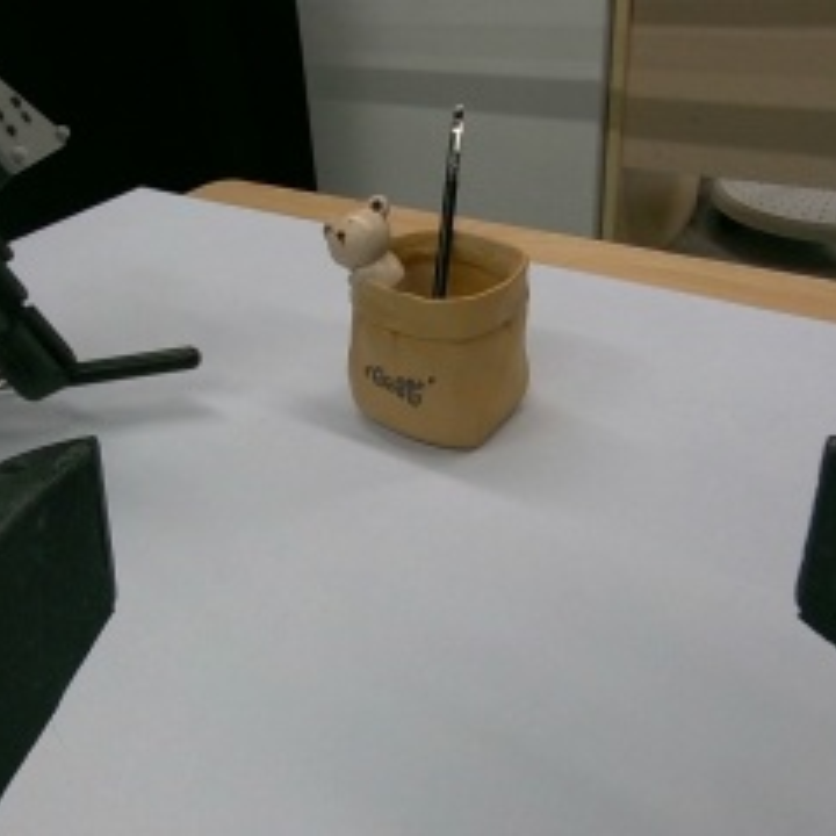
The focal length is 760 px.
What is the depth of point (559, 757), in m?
0.220
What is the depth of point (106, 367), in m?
0.382
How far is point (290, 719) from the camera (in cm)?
23.8
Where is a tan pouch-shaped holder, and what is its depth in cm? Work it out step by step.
Pixel: (440, 367)
Endpoints: (353, 341), (524, 341)
Span in the image = 524 - 353 = 171 px
Real span ≈ 7.5 cm
Depth = focal length · real span / span in the image = 760 · 7.5 / 171 = 33.3 cm
